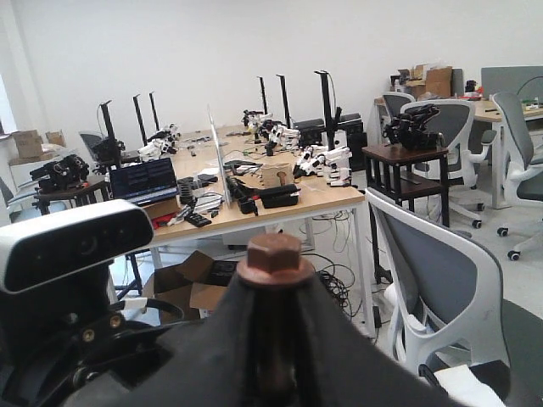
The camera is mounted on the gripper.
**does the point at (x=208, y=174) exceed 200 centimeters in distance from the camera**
Yes.

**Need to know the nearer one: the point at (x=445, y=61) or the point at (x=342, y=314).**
The point at (x=342, y=314).

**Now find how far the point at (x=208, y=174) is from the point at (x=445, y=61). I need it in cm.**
381 centimeters.

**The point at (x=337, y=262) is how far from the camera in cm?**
287 centimeters.

